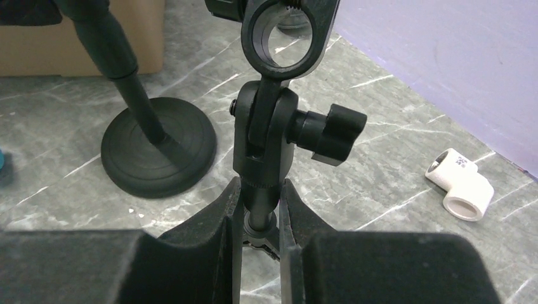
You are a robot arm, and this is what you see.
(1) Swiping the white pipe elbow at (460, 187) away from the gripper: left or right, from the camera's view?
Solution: right
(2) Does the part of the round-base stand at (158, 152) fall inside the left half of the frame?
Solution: yes
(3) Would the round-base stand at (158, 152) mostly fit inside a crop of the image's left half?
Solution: yes
